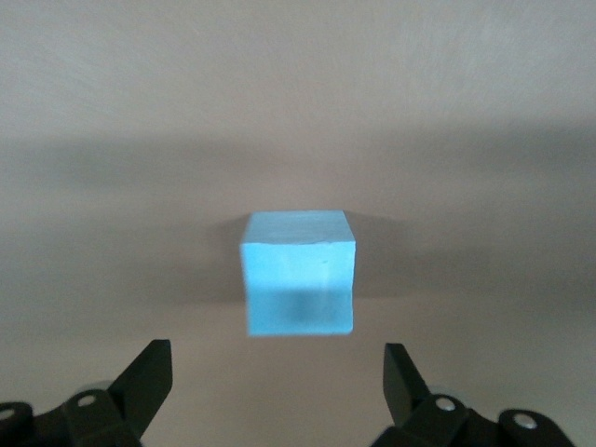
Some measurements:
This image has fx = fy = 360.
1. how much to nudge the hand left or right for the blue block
1.0 cm right
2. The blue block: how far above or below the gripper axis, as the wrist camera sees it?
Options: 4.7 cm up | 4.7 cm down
4.7 cm up
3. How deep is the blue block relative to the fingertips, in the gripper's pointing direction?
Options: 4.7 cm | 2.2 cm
2.2 cm
